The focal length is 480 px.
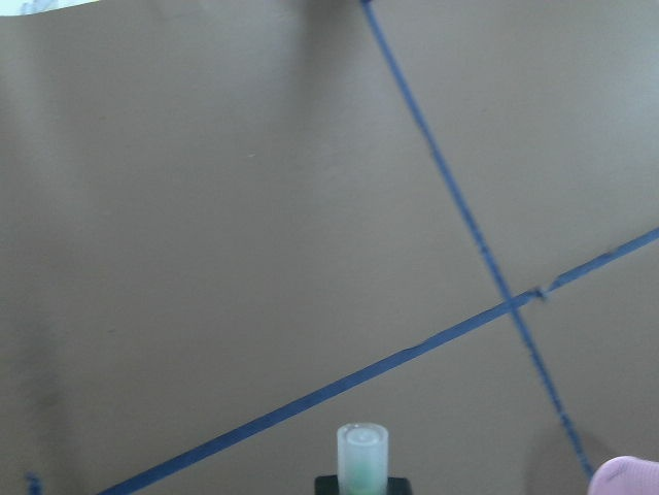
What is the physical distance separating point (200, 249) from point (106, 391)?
12.7cm

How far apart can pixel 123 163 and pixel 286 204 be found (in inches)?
5.52

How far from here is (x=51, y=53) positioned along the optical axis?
1.352 ft

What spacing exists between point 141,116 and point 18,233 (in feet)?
0.45

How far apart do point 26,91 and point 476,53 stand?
17.01 inches

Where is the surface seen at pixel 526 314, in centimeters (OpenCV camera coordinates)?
(18.1, 5.9, 44.1)

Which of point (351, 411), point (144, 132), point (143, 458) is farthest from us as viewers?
point (144, 132)

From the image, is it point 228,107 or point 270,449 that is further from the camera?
point 228,107

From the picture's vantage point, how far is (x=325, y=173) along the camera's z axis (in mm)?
436

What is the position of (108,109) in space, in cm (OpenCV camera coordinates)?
(-18.9, -12.0, 41.0)

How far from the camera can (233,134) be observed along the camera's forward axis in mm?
428

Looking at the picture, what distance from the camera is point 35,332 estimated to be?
353mm

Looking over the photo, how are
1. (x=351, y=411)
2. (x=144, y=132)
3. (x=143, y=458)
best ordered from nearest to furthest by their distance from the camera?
(x=143, y=458), (x=351, y=411), (x=144, y=132)

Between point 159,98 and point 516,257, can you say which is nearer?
point 159,98

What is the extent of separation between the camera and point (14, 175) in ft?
1.25

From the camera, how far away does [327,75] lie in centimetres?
46.5

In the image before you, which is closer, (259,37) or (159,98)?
(159,98)

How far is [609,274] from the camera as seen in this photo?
0.47 m

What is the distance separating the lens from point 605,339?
0.45 meters

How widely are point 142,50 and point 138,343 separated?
0.856 feet

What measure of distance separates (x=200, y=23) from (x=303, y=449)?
389mm

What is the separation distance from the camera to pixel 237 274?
0.40 m

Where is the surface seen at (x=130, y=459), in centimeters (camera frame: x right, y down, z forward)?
(-14.4, 15.0, 34.4)
